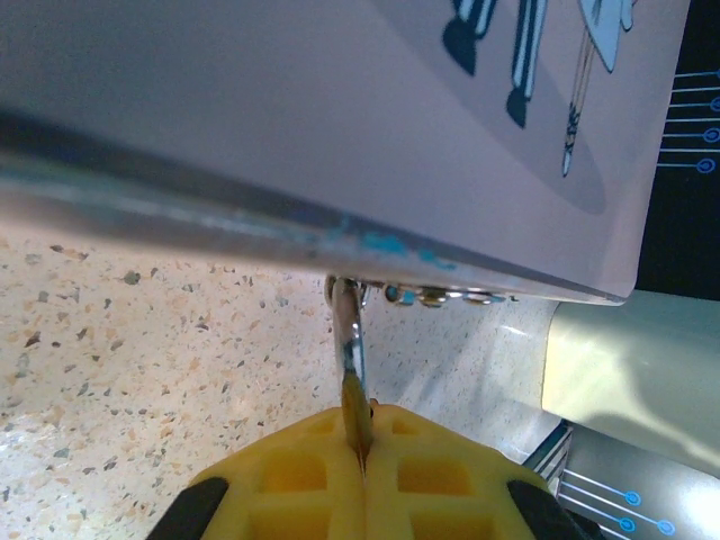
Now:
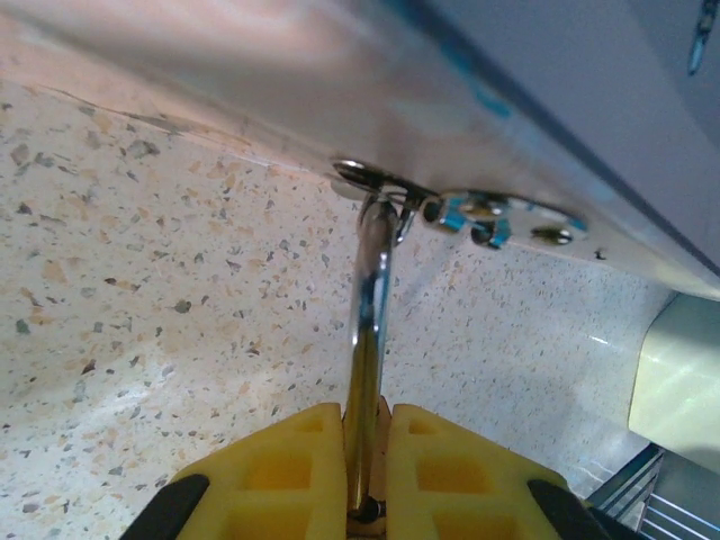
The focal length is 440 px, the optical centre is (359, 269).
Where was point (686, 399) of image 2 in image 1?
[588, 375]
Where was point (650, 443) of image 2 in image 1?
[561, 421]
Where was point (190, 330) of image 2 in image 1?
[139, 303]
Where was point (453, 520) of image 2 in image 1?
on the gripper
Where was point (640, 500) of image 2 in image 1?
[555, 476]
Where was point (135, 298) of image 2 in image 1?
[83, 268]
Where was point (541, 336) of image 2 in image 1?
[465, 319]
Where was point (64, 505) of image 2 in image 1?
[4, 493]
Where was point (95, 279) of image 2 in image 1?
[40, 246]
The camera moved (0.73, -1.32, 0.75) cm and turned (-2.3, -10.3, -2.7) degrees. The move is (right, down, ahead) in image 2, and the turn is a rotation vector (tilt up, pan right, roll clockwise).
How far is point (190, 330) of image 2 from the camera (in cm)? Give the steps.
In image 1: (139, 303)
Lens distortion: small
Without the rotation = (139, 303) rotated by (2.3, 10.3, 2.7) degrees = (230, 276)
Shift in y = 276 − 330 = -54 px
Pixels from centre = 276 − 269 = 7 px
Depth = (focal length × move down − pixels from centre × move ahead) ÷ shift = (440 × (-1.32) − 7 × 0.75) ÷ (-54) = (-580.8 − 5.25) ÷ (-54) = -586.05 ÷ (-54) = 10.9 cm
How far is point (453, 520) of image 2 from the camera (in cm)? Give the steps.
In image 1: it moves with the camera, so can't triangulate
Depth by eye ≈ 5.5 cm
